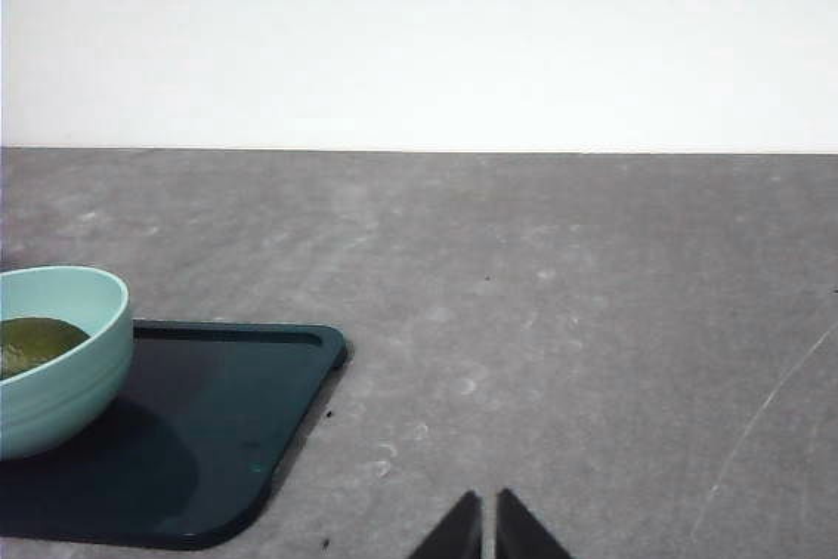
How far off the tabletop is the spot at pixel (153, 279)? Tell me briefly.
Its height is 0.0 centimeters.
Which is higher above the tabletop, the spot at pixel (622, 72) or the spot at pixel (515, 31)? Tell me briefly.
The spot at pixel (515, 31) is higher.
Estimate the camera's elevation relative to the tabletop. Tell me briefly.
The camera is at 20.9 centimeters.
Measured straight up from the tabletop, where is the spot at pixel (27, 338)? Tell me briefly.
Its height is 5.6 centimeters.
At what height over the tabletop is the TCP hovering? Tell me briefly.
I'd estimate 11.6 centimeters.
